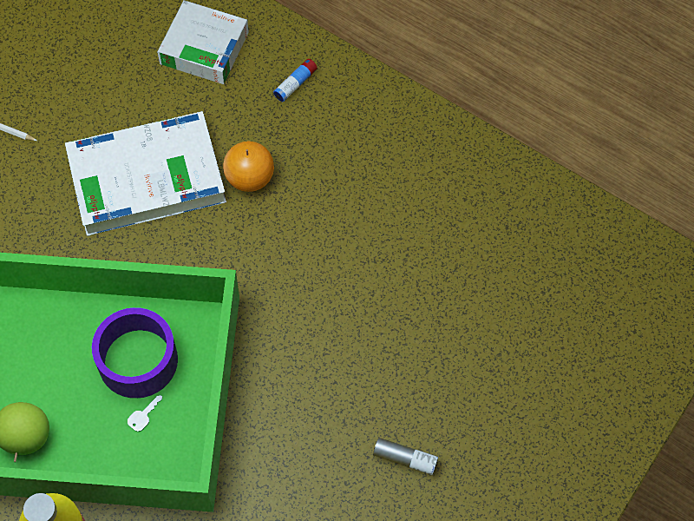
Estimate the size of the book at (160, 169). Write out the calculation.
Real size ≈ 17.1 cm
Opposite edges: (75, 189), (214, 157)
Size in pixels = sqrt((214 - 75)^2 + (189 - 157)^2) = 143 px
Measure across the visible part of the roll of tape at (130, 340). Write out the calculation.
Real size ≈ 10.2 cm
Opposite edges: (120, 310), (149, 395)
Size in pixels = sqrt((149 - 120)^2 + (395 - 310)^2) = 90 px
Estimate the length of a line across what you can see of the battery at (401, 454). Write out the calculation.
Real size ≈ 6.9 cm
Opposite edges: (375, 446), (434, 465)
Size in pixels = sqrt((434 - 375)^2 + (465 - 446)^2) = 62 px
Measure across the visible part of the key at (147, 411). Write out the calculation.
Real size ≈ 4.6 cm
Opposite edges: (132, 427), (161, 398)
Size in pixels = sqrt((161 - 132)^2 + (427 - 398)^2) = 41 px
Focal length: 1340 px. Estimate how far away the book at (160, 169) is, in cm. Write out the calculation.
Depth = focal length * real size / size in pixels = 1340 * 17.1 / 143 = 160.2 cm
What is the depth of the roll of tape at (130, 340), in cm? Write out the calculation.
Depth = focal length * real size / size in pixels = 1340 * 10.2 / 90 = 151.9 cm
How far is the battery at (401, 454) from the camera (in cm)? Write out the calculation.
Depth = focal length * real size / size in pixels = 1340 * 6.9 / 62 = 149.1 cm
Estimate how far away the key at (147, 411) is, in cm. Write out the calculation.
Depth = focal length * real size / size in pixels = 1340 * 4.6 / 41 = 150.3 cm
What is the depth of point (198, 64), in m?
1.701
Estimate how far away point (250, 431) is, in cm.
152.0
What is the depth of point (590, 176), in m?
2.586
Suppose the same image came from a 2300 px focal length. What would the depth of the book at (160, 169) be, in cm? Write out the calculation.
Depth = focal length * real size / size in pixels = 2300 * 17.1 / 143 = 275.0 cm
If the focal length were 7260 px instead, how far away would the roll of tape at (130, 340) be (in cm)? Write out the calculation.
Depth = focal length * real size / size in pixels = 7260 * 10.2 / 90 = 822.8 cm
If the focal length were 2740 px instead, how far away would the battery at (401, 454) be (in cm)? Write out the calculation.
Depth = focal length * real size / size in pixels = 2740 * 6.9 / 62 = 304.9 cm
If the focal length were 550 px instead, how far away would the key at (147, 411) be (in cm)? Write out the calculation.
Depth = focal length * real size / size in pixels = 550 * 4.6 / 41 = 61.7 cm
